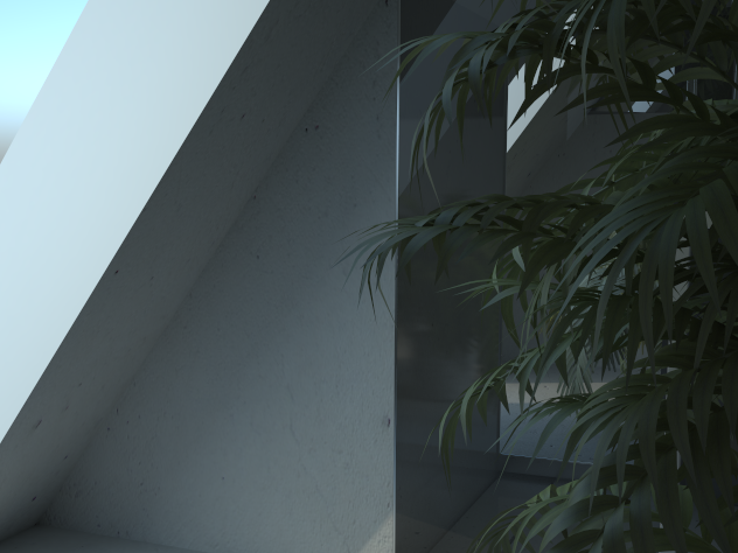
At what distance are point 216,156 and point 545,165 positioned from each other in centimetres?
68

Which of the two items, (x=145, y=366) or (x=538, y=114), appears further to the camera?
(x=145, y=366)

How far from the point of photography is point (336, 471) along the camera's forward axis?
2.39 m

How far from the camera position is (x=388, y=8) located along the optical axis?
2.26 meters

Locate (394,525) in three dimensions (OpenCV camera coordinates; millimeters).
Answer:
(57, 570, 2355)

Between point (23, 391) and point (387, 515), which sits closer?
point (23, 391)

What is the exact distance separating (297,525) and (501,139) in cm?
102

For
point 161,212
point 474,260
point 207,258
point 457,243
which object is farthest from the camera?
point 207,258

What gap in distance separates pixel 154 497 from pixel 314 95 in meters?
1.09

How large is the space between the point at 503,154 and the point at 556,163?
0.11 meters

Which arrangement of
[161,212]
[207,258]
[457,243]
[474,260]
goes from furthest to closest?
[207,258]
[474,260]
[161,212]
[457,243]

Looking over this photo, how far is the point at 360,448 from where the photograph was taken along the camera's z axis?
7.77ft

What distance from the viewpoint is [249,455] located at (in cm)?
247

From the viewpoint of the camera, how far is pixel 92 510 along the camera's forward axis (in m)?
2.65

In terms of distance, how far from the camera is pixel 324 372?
238cm

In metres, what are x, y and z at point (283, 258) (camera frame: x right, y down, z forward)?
(-0.20, -0.04, 2.40)

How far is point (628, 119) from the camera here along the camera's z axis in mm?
2105

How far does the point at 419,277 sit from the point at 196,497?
2.66ft

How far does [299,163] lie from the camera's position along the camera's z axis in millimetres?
2362

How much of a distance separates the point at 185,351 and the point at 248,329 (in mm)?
186

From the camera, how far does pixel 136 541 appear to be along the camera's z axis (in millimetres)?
2604

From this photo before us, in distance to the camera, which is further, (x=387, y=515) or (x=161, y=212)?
(x=387, y=515)

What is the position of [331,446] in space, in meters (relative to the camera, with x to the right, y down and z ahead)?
(-0.09, 0.40, 2.39)
